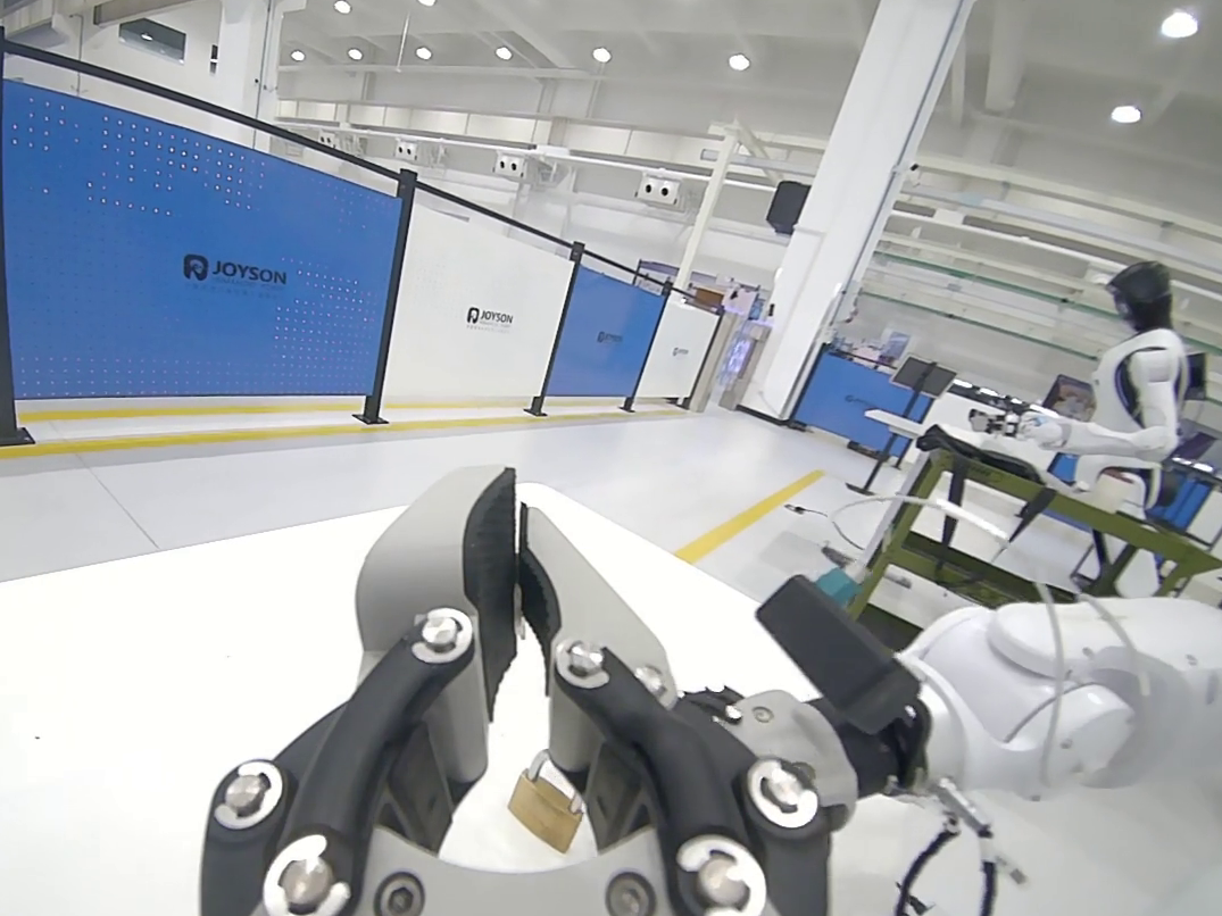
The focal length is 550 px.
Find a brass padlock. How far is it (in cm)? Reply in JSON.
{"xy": [545, 810], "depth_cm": 33.3}
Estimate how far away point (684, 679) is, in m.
0.530
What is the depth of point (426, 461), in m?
2.435
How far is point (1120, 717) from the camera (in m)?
0.260
